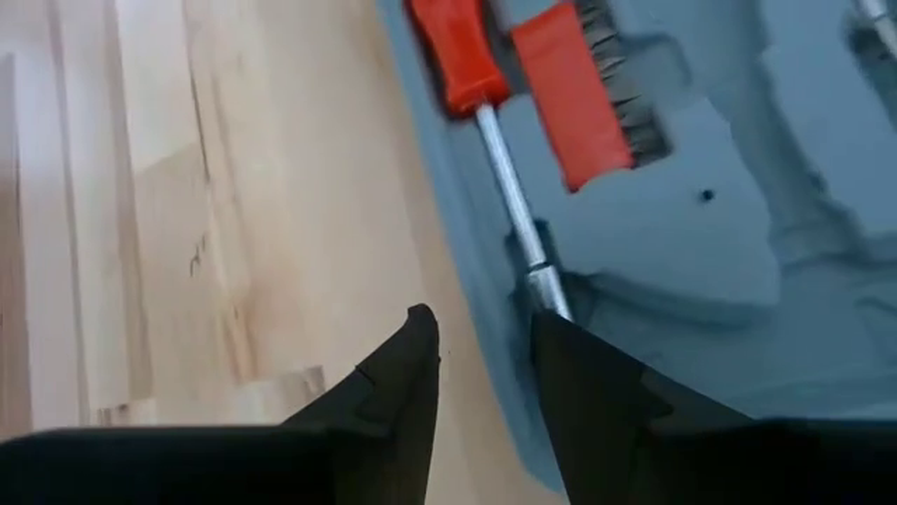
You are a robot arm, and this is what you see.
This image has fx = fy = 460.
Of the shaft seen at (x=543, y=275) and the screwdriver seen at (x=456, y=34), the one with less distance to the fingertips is the shaft.
